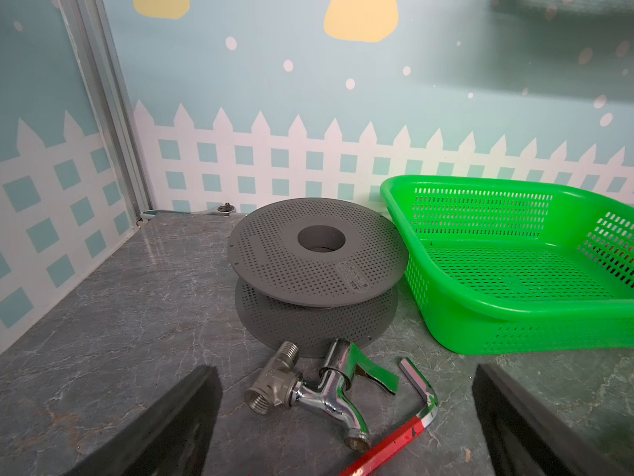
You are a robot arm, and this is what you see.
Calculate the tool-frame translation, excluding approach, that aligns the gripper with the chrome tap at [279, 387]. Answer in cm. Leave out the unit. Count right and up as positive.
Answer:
(-4.9, -10.7)
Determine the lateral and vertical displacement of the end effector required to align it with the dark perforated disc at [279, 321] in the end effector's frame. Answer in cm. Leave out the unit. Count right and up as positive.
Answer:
(-6.6, -12.0)
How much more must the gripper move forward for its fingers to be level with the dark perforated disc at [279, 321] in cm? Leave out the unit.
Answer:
14.9
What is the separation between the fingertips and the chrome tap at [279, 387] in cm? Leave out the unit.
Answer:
13.7
